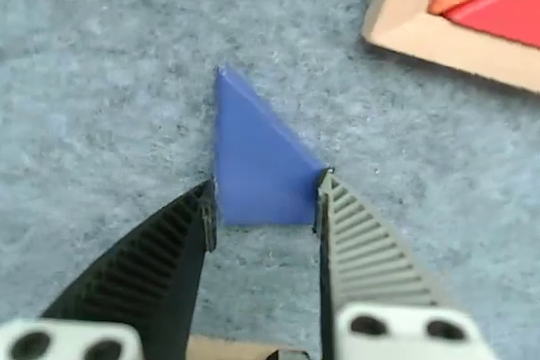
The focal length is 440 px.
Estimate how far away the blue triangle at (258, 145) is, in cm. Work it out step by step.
Actual size ≈ 2.5 cm
Opposite edges: (214, 145), (306, 146)
Size in the image = sqrt((306 - 214)^2 + (146 - 145)^2) = 92 px
Depth = focal length * actual size / size in the image = 440 * 2.5 / 92 = 12.0 cm
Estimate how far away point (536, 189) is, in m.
0.131
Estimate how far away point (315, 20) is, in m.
0.109
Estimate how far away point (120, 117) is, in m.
0.122
